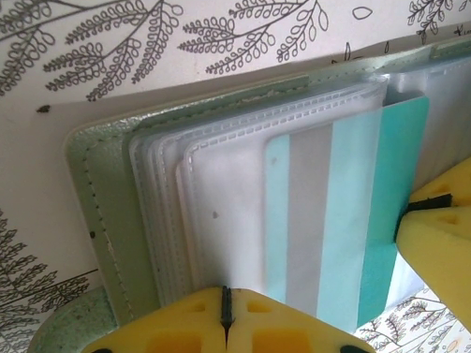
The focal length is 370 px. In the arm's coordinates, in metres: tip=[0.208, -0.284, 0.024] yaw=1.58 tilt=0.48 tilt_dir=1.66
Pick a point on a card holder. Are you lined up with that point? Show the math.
Card holder: pixel (98, 200)
Spot straight below the gripper: (205, 280)
Error right in the image ≈ -0.026 m
Error up in the image ≈ 0.033 m
Image right, in the arm's axes = (cos(yaw), sin(yaw)) = (cos(1.58), sin(1.58)) = (-0.009, 1.000)
Image up, in the arm's axes = (-sin(yaw), cos(yaw)) = (-1.000, -0.009)
Move = error right × image right + error up × image up = -0.026 × (-0.009, 1.000) + 0.033 × (-1.000, -0.009) = (-0.033, -0.026) m
New position = tip + move = (0.208, -0.284) + (-0.033, -0.026) = (0.175, -0.310) m
Distance to move = √((-0.033)² + (-0.026)²) = 0.042 m
Lined up (within 0.02 m)? 0.042 ≥ 0.02, so no
